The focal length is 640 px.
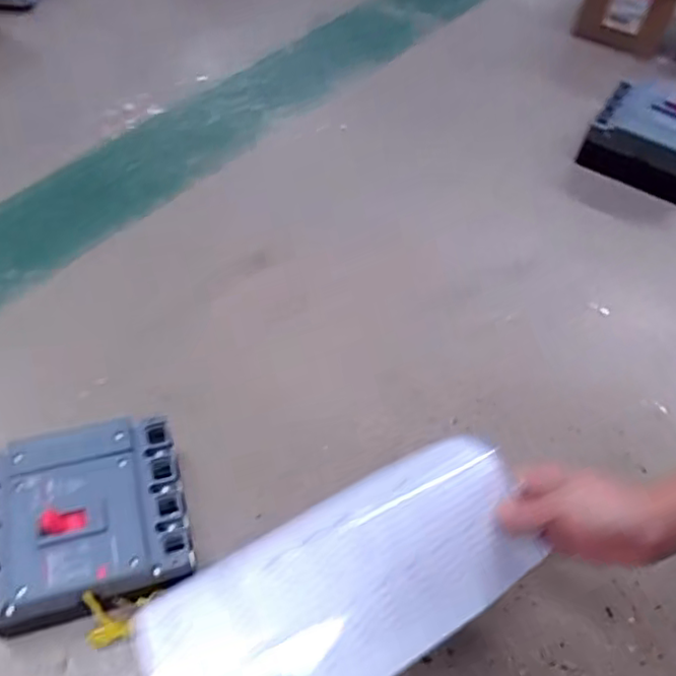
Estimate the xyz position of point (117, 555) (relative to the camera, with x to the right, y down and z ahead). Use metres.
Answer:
(-0.171, 0.169, 0.492)

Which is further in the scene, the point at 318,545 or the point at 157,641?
the point at 318,545

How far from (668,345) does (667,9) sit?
672mm

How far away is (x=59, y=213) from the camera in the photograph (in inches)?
32.60

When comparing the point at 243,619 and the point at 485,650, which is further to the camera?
the point at 485,650

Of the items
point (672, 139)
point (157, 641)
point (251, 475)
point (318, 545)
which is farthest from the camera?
point (672, 139)

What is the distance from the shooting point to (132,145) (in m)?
0.905

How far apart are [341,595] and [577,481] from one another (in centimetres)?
19.3

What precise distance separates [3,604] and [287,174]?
2.297 ft

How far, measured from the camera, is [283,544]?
495 mm

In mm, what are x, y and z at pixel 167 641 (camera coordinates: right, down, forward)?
(-118, 211, 436)

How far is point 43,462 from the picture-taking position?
53.5cm

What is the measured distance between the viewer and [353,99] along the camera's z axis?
107.9 centimetres

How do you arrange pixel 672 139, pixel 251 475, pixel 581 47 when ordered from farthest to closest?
pixel 581 47 → pixel 672 139 → pixel 251 475

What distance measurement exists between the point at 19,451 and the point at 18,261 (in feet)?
1.038

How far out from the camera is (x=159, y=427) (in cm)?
58.0

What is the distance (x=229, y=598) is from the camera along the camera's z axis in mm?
459

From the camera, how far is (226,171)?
0.929 metres

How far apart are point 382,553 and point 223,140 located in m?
0.681

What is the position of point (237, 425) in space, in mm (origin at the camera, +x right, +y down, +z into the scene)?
(-102, 89, 645)

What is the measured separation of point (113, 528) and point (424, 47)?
3.280 feet

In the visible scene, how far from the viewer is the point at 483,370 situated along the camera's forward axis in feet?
2.348

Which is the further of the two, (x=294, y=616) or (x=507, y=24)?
(x=507, y=24)
